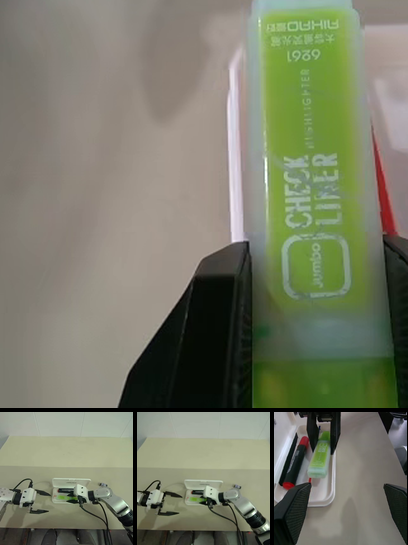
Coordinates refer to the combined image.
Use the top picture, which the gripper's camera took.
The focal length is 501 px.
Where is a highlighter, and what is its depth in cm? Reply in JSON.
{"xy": [308, 150], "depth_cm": 9.8}
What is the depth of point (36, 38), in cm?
17.1
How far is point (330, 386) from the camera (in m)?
0.085
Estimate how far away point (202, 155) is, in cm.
14.9
